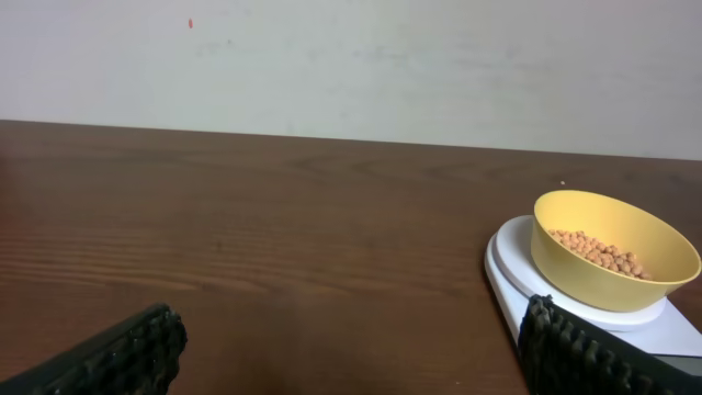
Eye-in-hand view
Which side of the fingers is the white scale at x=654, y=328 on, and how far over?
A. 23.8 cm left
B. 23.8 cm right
B.
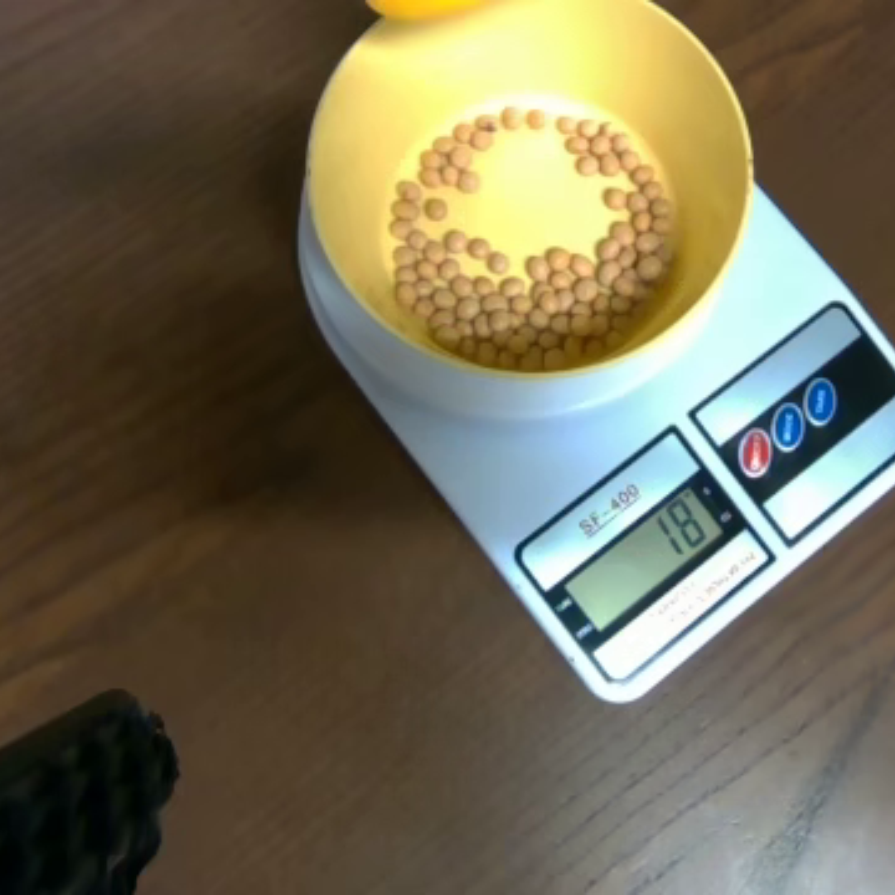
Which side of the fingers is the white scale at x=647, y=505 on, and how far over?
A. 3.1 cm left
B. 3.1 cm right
B.
